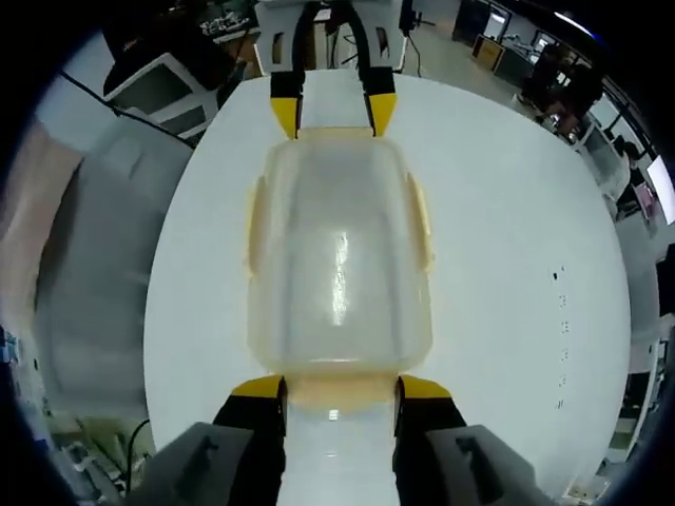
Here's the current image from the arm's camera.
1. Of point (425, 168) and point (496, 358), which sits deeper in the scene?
Point (425, 168) lies farther out.
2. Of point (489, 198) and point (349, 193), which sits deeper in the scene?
Point (489, 198) lies farther out.
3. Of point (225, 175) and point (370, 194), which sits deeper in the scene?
Point (225, 175) lies farther out.
